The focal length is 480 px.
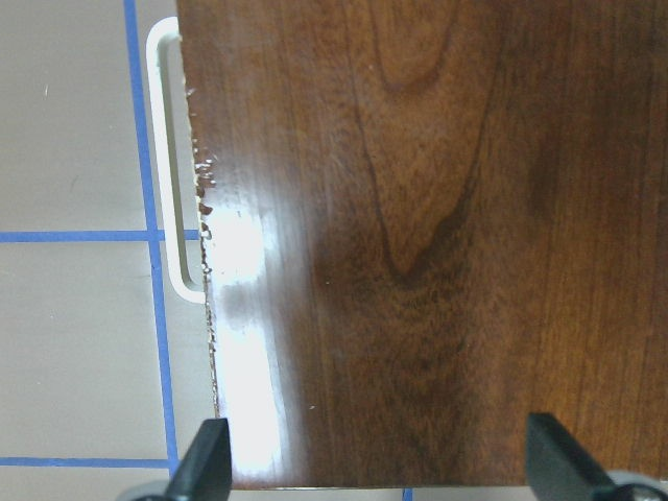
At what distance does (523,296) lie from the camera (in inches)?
9.38

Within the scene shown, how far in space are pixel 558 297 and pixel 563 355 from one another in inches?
1.20

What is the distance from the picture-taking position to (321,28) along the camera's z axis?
21.8 centimetres

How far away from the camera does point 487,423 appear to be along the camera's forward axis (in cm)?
25.2

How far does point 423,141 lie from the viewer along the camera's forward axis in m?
0.226

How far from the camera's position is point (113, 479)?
50.5 cm

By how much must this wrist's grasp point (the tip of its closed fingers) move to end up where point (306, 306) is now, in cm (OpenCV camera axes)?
(-2.8, -3.0, 8.3)

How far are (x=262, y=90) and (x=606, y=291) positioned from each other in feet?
0.629

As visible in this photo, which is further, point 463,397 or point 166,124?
point 166,124

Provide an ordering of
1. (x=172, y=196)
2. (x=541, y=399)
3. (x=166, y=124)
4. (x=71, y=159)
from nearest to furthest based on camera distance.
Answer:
(x=541, y=399)
(x=166, y=124)
(x=172, y=196)
(x=71, y=159)

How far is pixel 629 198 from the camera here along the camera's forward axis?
0.228m

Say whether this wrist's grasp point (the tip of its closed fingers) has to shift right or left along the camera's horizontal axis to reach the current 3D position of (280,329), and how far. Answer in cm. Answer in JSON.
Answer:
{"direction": "left", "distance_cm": 4.1}

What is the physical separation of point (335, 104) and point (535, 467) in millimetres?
166

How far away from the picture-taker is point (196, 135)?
0.229 metres

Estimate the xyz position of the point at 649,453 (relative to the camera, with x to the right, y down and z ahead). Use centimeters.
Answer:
(16.5, 10.6, 25.3)

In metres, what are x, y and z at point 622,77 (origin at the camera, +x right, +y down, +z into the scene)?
(0.129, -0.079, 0.218)

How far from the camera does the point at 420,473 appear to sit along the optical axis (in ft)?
0.850

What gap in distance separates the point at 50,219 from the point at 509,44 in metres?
0.428

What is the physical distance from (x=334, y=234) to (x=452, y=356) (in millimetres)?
86

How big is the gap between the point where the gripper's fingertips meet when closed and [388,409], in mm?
97

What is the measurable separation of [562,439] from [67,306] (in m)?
0.473

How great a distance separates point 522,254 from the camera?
0.769 ft

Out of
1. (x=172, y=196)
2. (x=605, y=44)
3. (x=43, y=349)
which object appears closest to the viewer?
(x=605, y=44)

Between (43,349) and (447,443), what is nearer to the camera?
(447,443)

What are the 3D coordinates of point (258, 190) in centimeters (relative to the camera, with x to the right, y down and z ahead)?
(-3.8, -3.0, 23.3)

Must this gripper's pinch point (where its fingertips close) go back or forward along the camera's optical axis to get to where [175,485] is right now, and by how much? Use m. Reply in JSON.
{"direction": "back", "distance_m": 0.049}

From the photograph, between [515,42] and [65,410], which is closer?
[515,42]
